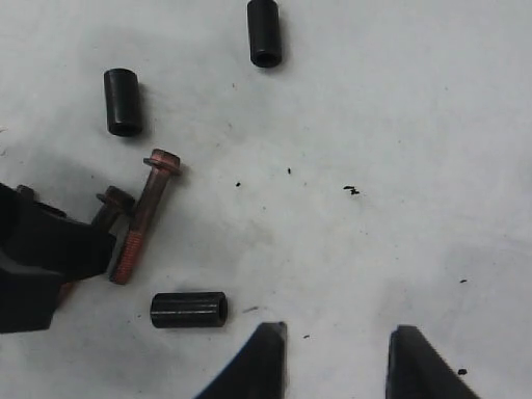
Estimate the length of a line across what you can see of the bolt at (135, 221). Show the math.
True size ≈ 6.3 cm
Edges: (116, 260), (169, 153)
Size in the image = √((169 - 116)² + (260 - 153)²) = 119 px
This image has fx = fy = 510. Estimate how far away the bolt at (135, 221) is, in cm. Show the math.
Depth = focal length × true size / size in the image = 510 × 6.3 / 119 = 27.0 cm
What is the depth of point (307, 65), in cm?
29.2
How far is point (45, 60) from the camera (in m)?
0.309
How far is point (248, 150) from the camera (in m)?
0.286
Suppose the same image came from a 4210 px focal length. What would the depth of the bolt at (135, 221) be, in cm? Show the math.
Depth = focal length × true size / size in the image = 4210 × 6.3 / 119 = 222.9 cm
